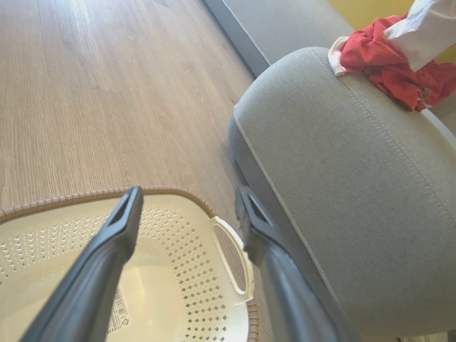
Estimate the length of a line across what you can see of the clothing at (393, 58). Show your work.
Real size ~ 20.0 cm
Endpoints: (361, 29), (441, 101)
Apparent size = sqrt((441 - 361)**2 + (101 - 29)**2) = 108 px
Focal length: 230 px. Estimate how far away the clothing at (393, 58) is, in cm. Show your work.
Depth = focal length * real size / apparent size = 230 * 20.0 / 108 = 42.6 cm
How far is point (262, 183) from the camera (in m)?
0.540
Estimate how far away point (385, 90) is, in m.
0.414
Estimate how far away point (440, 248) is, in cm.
31.0
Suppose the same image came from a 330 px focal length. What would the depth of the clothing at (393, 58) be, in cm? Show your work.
Depth = focal length * real size / apparent size = 330 * 20.0 / 108 = 61.1 cm
